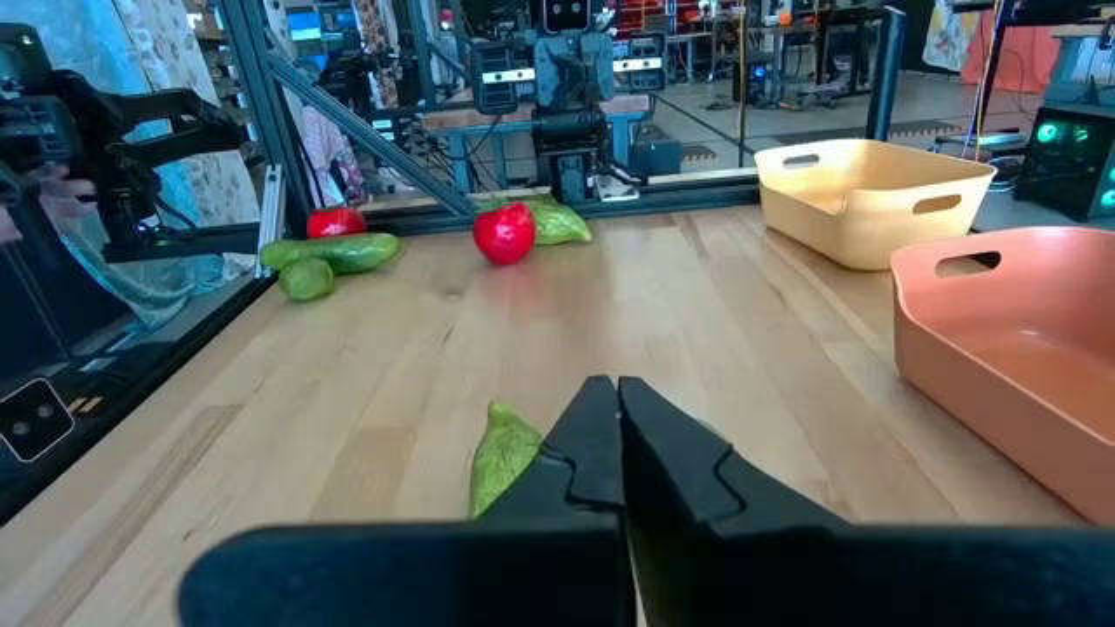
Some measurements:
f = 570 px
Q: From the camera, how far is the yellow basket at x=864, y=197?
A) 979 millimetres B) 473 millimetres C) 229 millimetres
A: B
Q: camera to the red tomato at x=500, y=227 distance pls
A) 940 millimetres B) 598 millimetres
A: B
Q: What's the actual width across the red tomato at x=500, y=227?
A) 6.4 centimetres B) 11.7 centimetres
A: A
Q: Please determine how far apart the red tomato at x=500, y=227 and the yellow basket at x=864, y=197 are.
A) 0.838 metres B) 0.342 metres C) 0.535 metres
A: B
